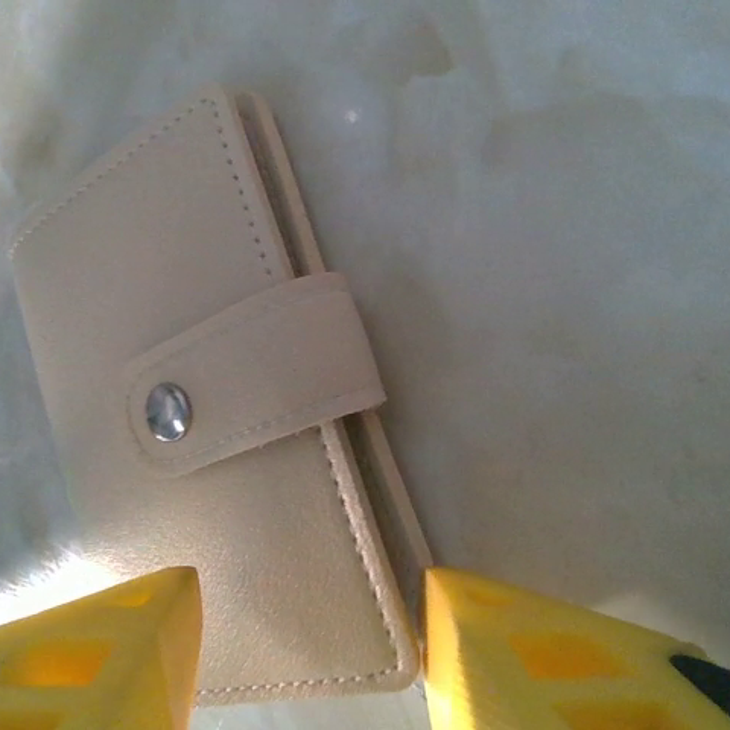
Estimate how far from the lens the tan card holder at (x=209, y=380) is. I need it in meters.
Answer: That's 0.100 m.
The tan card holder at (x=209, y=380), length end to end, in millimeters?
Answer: Looks like 109 mm.
